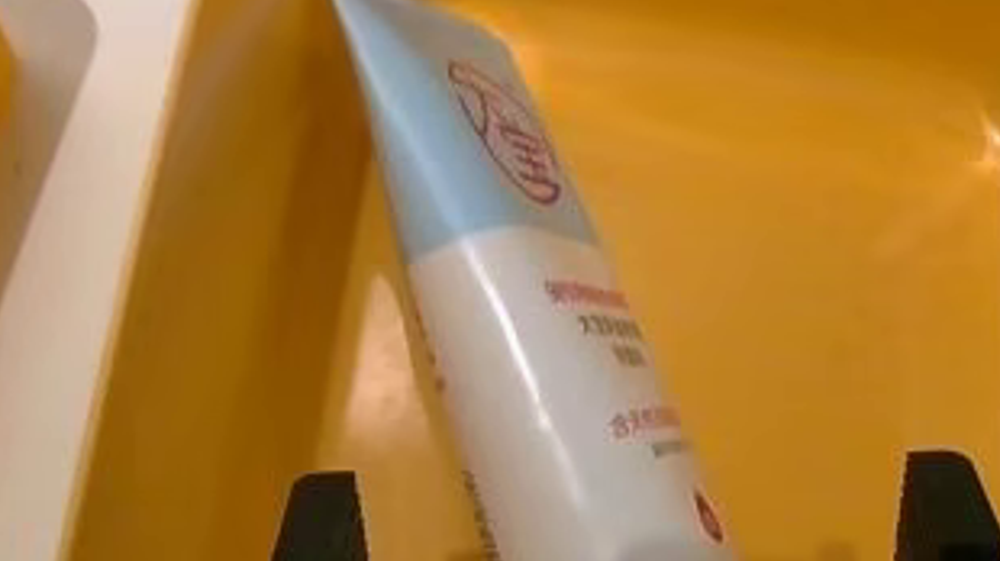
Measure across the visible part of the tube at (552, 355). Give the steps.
True size: about 3.9 cm
Opposite edges: (443, 395), (637, 326)
Size in pixels = sqrt((637 - 443)^2 + (395 - 326)^2) = 206 px
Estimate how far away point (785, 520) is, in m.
0.30
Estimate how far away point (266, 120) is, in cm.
24.7
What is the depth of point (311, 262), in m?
0.29
